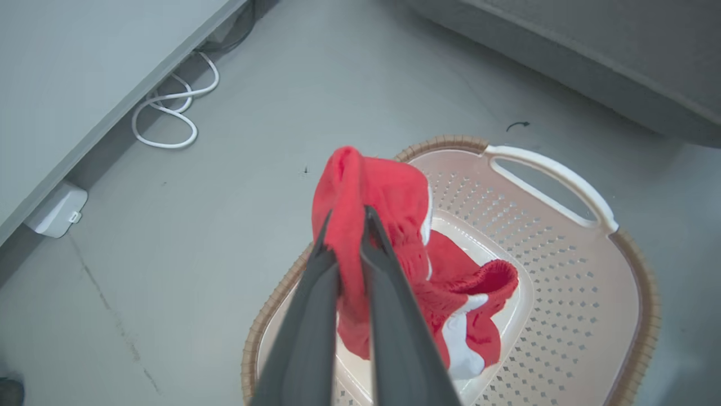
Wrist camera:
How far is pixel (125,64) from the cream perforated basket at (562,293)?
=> Around 0.664 m.
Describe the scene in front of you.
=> Your gripper is holding a red and white piece of fabric over a pale perforated laundry basket with a tan rim. The basket sits on a grey floor, with a grey piece of furniture at the upper right. On the left, a white cable and a small white box lie by the edge of a light-coloured surface.
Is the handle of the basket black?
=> No, the visible basket handle is white.
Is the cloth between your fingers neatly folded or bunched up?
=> It is bunched up and hanging loosely.
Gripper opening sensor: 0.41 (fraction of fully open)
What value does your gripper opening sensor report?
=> 0.41 of fully open
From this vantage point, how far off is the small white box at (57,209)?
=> 0.445 m.
